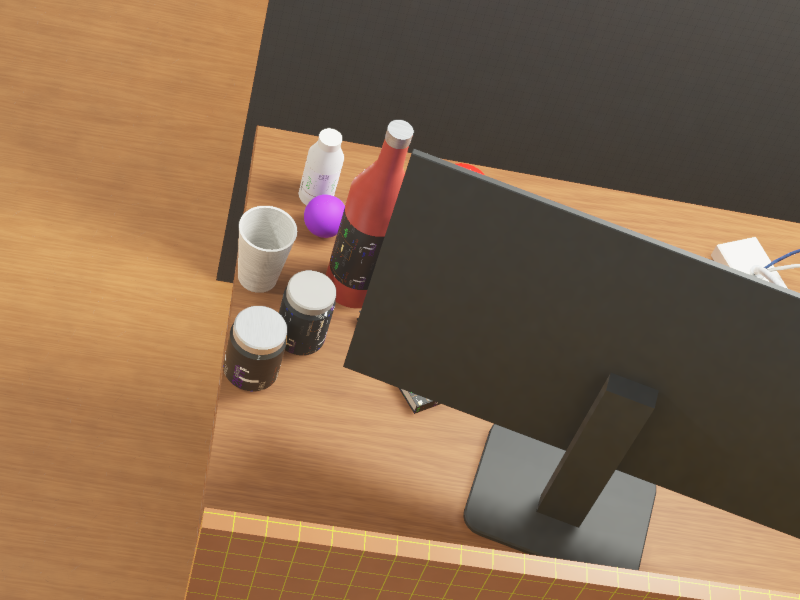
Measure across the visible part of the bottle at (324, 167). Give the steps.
Real size: about 4.4 cm
Endpoints: (306, 163), (339, 172)
Size in the image = sqrt((339 - 306)^2 + (172 - 163)^2) = 34 px
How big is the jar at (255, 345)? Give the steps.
Real size: about 10.7 cm
Endpoints: (245, 390), (265, 307)
Size in the image = sqrt((265 - 245)^2 + (390 - 307)^2) = 85 px
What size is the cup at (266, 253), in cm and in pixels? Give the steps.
Real size: about 11.0 cm
Endpoints: (265, 291), (268, 206)
Size in the image = sqrt((268 - 265)^2 + (291 - 206)^2) = 85 px
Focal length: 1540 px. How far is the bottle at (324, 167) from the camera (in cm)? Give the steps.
Depth = focal length * real size / size in the image = 1540 * 4.4 / 34 = 199.3 cm
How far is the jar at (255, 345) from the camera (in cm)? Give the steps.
Depth = focal length * real size / size in the image = 1540 * 10.7 / 85 = 193.9 cm
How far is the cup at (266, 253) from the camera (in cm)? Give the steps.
Depth = focal length * real size / size in the image = 1540 * 11.0 / 85 = 199.3 cm
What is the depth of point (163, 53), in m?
3.077
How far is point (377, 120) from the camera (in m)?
2.424
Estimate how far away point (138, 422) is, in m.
2.566
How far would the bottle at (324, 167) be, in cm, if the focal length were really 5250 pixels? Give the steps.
Depth = focal length * real size / size in the image = 5250 * 4.4 / 34 = 679.4 cm
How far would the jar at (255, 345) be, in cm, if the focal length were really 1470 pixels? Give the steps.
Depth = focal length * real size / size in the image = 1470 * 10.7 / 85 = 185.0 cm
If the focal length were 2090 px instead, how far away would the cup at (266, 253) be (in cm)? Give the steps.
Depth = focal length * real size / size in the image = 2090 * 11.0 / 85 = 270.5 cm
